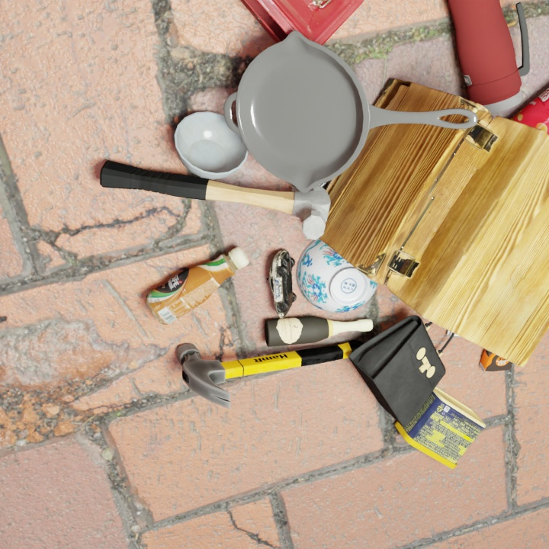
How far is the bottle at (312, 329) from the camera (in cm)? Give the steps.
Endpoints: (265, 332), (374, 324)
True size ~ 18.5 cm
Size in the image = sqrt((374 - 265)**2 + (332 - 324)**2) = 109 px
Focal length ~ 700 px
Distance from the camera = focal length * true size / size in the image = 700 * 18.5 / 109 = 118.8 cm
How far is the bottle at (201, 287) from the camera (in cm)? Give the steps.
Endpoints: (152, 312), (244, 252)
True size ~ 17.1 cm
Size in the image = sqrt((244 - 152)**2 + (312 - 252)**2) = 110 px
Distance from the camera = focal length * true size / size in the image = 700 * 17.1 / 110 = 108.8 cm
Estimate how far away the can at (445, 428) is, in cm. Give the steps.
Endpoints: (396, 422), (455, 466)
True size ~ 13.9 cm
Size in the image = sqrt((455 - 396)**2 + (466 - 422)**2) = 74 px
Distance from the camera = focal length * true size / size in the image = 700 * 13.9 / 74 = 131.5 cm
